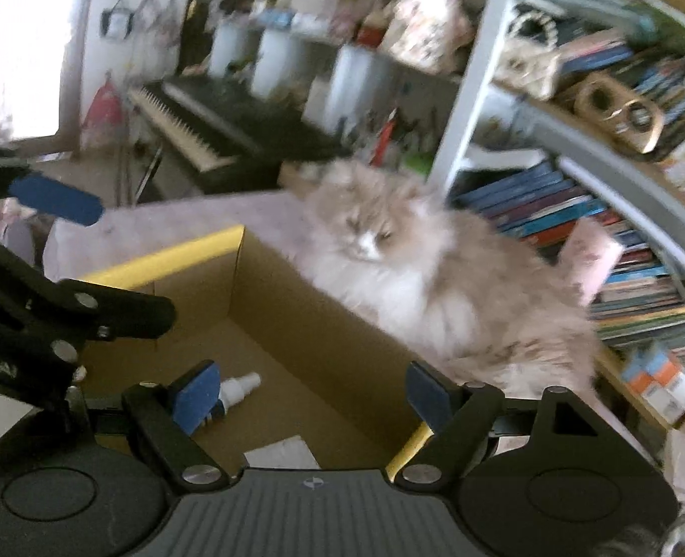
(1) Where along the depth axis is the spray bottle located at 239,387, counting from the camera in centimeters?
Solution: 30.5 centimetres
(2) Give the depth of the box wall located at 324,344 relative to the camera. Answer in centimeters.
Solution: 31.4 centimetres
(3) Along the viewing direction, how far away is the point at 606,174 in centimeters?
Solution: 55.4 centimetres
